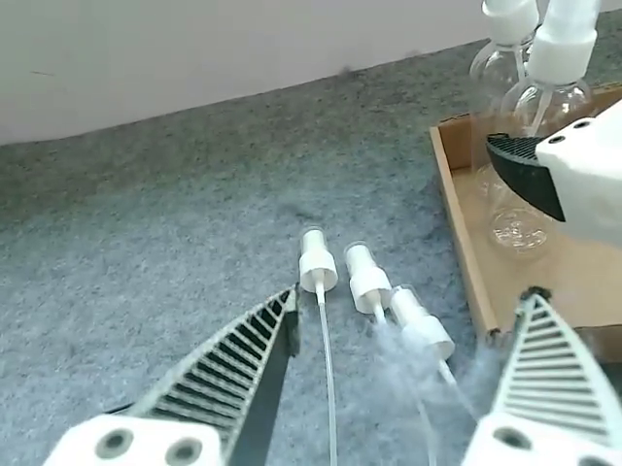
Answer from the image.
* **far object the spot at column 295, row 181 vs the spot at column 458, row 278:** the spot at column 295, row 181
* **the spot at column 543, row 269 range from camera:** 9.4 in
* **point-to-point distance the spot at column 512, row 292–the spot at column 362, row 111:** 8.3 in
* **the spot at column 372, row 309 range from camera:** 9.4 in
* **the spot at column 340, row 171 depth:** 13.3 in
